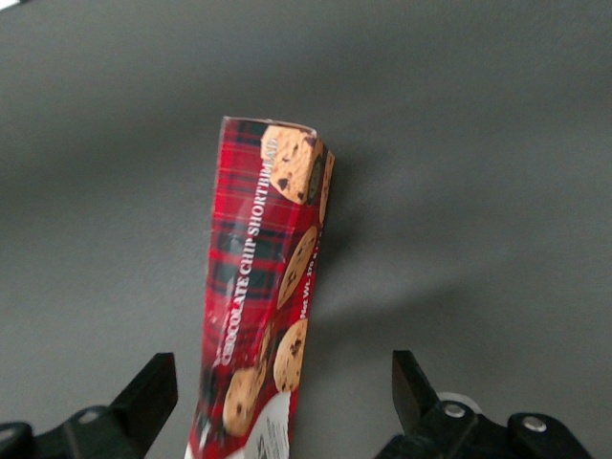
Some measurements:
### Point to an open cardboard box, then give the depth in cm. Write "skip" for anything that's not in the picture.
skip

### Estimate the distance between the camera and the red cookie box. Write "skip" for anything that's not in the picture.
Roughly 15.8 centimeters

